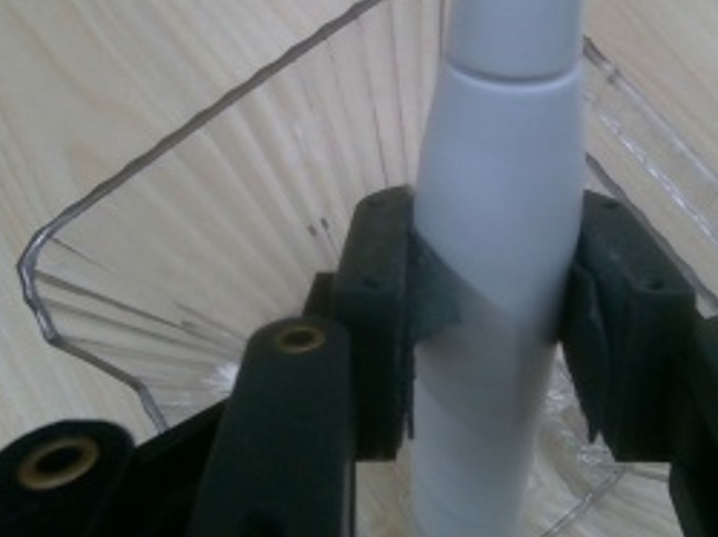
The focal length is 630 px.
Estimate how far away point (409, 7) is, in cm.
23.5
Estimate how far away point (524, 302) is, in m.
0.090
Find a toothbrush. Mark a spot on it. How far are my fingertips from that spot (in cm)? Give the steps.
Where the fingertips would meet: at (475, 242), depth ≈ 11.2 cm
Toothbrush: at (501, 159), depth ≈ 8.1 cm
Ahead = object depth - fingertip depth = 8.1 - 11.2 = -3.1 cm
Right of the fingertips ≈ 0.1 cm
Down from the fingertips ≈ -1.3 cm
Straight-line distance = √(ahead² + right² + down²) = √((-3.1)² + 0.1² + (-1.3)²) = 3.4 cm
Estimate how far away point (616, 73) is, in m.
0.230
